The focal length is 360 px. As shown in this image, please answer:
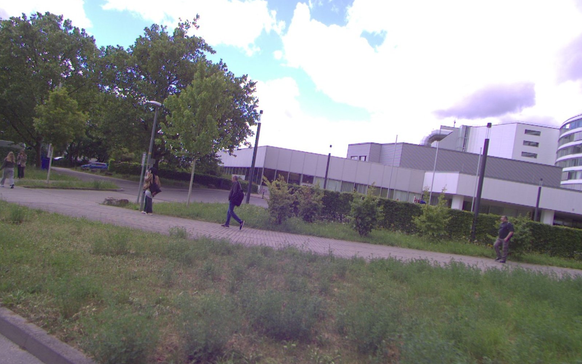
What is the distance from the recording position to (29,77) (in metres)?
29.3

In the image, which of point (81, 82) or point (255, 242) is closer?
point (255, 242)

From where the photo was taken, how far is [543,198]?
127ft

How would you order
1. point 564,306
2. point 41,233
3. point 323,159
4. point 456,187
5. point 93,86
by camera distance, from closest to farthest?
1. point 564,306
2. point 41,233
3. point 93,86
4. point 456,187
5. point 323,159

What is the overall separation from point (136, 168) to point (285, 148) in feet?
57.5

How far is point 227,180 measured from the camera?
39.4m

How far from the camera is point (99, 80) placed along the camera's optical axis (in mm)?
33811

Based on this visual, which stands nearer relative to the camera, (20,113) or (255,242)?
(255,242)

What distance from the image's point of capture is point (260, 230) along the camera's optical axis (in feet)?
41.3

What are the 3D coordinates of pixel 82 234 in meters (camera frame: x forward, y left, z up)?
(7.15, 4.17, -1.02)

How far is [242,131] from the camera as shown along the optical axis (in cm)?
3493

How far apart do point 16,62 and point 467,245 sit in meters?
38.3

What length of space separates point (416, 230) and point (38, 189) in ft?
62.9

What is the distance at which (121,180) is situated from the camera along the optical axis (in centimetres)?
3261

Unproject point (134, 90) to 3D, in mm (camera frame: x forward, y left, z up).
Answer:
(28921, 12529, 6998)

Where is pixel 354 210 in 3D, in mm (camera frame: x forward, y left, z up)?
(14538, -2598, -1122)

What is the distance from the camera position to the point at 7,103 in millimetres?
28469

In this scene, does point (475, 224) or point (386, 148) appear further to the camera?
point (386, 148)

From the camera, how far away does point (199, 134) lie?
1593 centimetres

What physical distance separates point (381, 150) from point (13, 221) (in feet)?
161

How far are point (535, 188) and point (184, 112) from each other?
39.2 meters

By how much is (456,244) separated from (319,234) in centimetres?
636

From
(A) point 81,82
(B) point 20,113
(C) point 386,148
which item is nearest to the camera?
(B) point 20,113
